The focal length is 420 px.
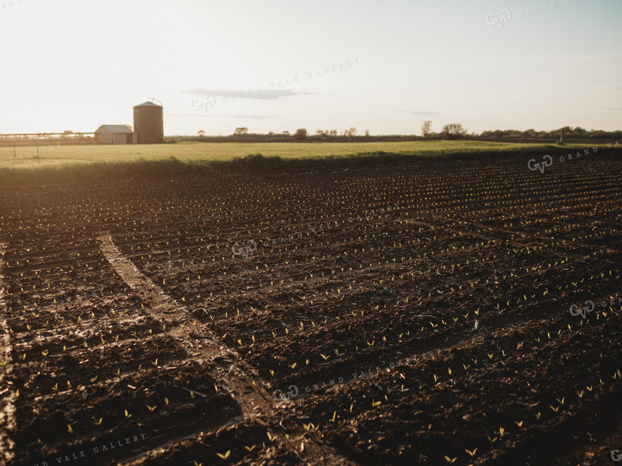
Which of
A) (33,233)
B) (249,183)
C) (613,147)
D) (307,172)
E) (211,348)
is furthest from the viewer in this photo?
(613,147)

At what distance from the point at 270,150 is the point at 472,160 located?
54.7 ft

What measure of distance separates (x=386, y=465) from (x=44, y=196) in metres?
17.2

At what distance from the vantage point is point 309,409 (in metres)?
4.42

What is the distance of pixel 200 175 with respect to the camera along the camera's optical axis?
2300 centimetres

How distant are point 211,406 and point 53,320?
3.40 meters

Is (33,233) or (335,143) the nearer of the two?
(33,233)

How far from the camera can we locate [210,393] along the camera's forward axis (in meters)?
4.70

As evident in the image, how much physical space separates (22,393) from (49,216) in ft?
33.0

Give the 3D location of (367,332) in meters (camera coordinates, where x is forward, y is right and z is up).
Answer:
(6.00, 0.80, -1.40)

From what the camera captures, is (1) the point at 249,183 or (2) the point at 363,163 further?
(2) the point at 363,163

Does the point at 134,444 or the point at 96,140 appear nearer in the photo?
the point at 134,444

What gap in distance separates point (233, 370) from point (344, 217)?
904cm

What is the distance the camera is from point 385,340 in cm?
577

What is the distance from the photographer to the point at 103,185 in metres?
19.3

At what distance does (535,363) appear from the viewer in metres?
5.23

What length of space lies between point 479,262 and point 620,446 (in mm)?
5393

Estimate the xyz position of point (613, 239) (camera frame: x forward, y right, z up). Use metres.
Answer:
(10.84, 7.68, -0.17)

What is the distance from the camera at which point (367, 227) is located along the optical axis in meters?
12.1

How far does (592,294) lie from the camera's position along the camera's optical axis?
7.35m

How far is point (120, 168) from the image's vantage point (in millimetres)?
21796

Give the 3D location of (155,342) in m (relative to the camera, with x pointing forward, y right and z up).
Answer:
(5.74, -2.11, -1.49)

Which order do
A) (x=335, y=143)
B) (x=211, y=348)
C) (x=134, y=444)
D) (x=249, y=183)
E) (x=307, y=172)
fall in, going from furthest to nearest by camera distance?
(x=335, y=143) → (x=307, y=172) → (x=249, y=183) → (x=211, y=348) → (x=134, y=444)
